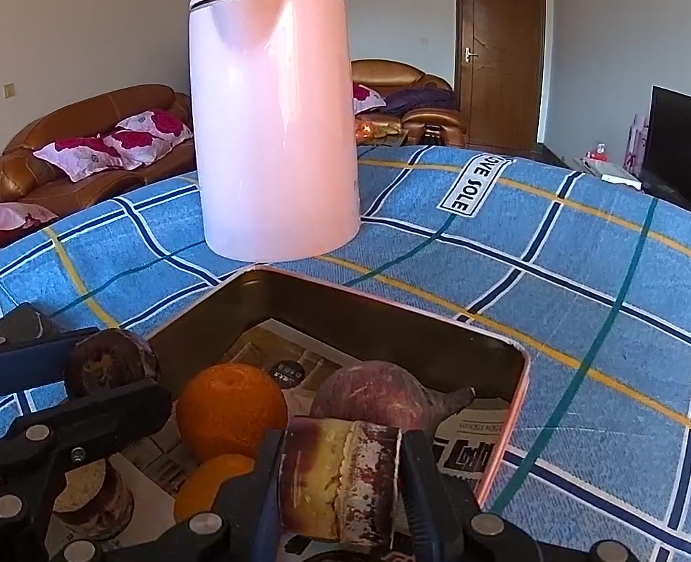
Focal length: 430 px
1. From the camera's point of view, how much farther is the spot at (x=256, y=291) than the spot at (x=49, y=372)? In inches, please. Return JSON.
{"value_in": 3.8}
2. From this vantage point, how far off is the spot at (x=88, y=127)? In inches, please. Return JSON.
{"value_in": 86.3}
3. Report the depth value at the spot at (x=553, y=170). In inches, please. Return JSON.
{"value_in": 13.6}
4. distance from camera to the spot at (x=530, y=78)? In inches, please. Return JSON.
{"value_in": 143.2}
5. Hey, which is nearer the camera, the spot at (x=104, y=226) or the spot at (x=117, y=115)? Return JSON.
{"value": "spot at (x=104, y=226)"}
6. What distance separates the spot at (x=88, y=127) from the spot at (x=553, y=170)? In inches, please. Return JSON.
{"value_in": 107.0}
